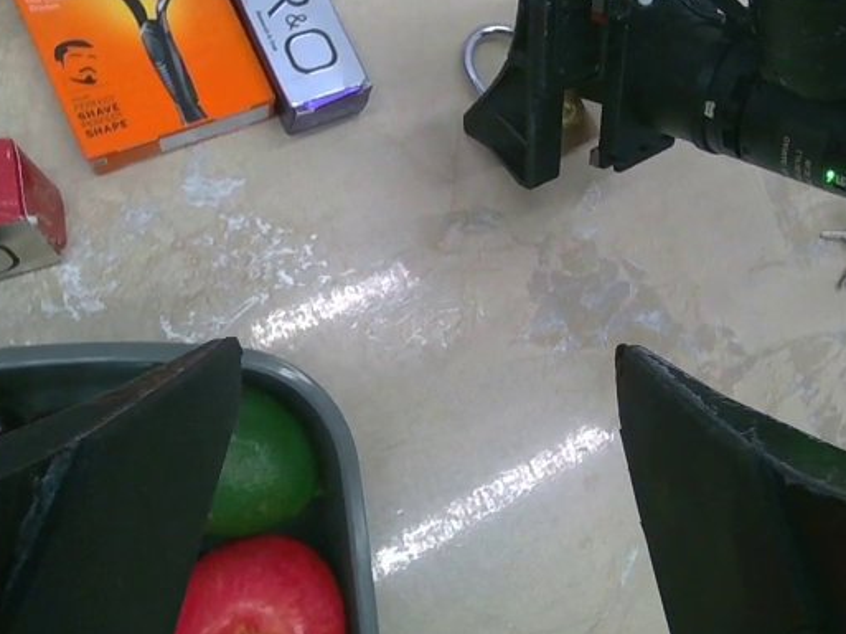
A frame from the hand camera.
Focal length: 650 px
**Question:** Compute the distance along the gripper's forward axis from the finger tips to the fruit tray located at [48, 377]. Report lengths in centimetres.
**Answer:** 5.9

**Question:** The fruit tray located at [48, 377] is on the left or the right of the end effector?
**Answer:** left

